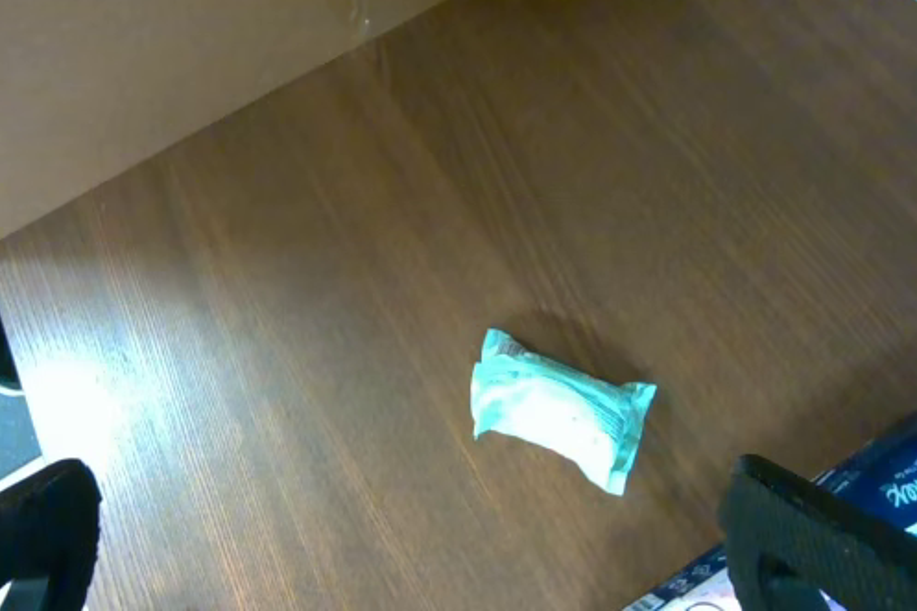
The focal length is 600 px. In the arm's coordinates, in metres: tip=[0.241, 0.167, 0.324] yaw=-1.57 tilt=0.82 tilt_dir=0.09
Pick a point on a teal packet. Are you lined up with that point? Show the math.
Teal packet: pixel (559, 407)
Where the gripper would land if lowered straight down: (478, 502)
Error right in the picture ~ 0.055 m
Error up in the picture ~ 0.058 m
Picture right, in the arm's axes = (cos(yaw), sin(yaw)) = (cos(-1.57), sin(-1.57)) = (0.001, -1.000)
Picture up, in the arm's axes = (-sin(yaw), cos(yaw)) = (1.000, 0.001)
Move = error right * picture right + error up * picture up = 0.055 * (0.001, -1.000) + 0.058 * (1.000, 0.001) = (0.058, -0.055) m
Goal = tip + move = (0.241, 0.167) + (0.058, -0.055) = (0.299, 0.112) m
Distance to move = sqrt(0.058**2 + (-0.055)**2) = 0.080 m
Lined up (within 0.02 m)? 0.080 >= 0.02, so no
